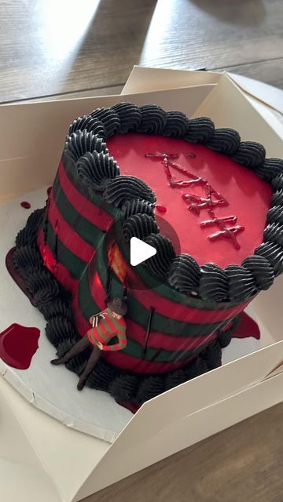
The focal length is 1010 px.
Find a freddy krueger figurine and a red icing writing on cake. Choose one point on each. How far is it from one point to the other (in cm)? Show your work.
Freddy krueger figurine: at (100, 337), depth ≈ 91.0 cm
Red icing writing on cake: at (199, 200), depth ≈ 93.4 cm
Offset across the image ≈ 15.5 cm
Depth offset = 93.4 - 91.0 = 2.4 cm
Total distance = sqrt(offset across the image^2 + depth offset^2) = sqrt(15.5^2 + 2.4^2) = 15.7 cm
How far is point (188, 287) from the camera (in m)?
0.858
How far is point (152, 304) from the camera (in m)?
0.882
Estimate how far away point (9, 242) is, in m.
1.046
